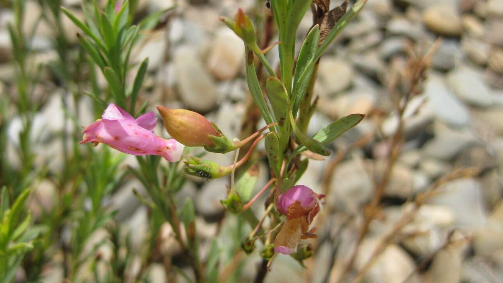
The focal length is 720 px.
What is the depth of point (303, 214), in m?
0.183
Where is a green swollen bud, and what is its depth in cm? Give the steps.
Pixel: (243, 29)
Opposite edges: (234, 17), (261, 51)
Apparent size = √((261 − 234)² + (51 − 17)²) = 43 px
Actual size ≈ 1.0 cm
Depth = focal length × actual size ÷ apparent size = 720 × 1.0 ÷ 43 = 16.7 cm
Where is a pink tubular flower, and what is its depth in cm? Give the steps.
Pixel: (131, 134)
Opposite edges: (86, 127), (183, 149)
Apparent size = √((183 − 86)² + (149 − 127)²) = 99 px
Actual size ≈ 2.5 cm
Depth = focal length × actual size ÷ apparent size = 720 × 2.5 ÷ 99 = 18.2 cm
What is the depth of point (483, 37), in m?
0.756
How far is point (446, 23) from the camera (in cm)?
72.7
